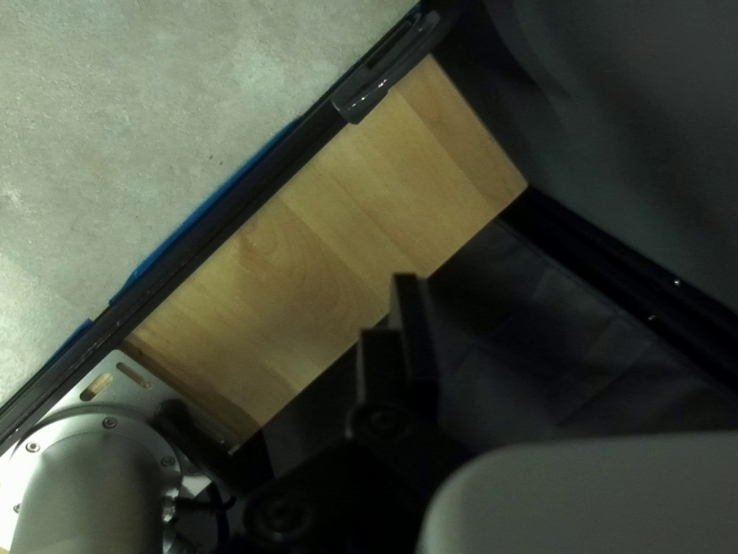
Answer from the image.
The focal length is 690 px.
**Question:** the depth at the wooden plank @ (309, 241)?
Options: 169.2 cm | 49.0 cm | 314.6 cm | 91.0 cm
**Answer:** 49.0 cm

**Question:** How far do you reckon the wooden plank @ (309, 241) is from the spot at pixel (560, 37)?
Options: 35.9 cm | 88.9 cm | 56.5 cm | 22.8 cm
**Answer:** 22.8 cm

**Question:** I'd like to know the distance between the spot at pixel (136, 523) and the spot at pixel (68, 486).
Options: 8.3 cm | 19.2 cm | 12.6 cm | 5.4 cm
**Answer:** 5.4 cm

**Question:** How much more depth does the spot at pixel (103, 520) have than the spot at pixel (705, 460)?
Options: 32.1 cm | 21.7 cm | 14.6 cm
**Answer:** 32.1 cm

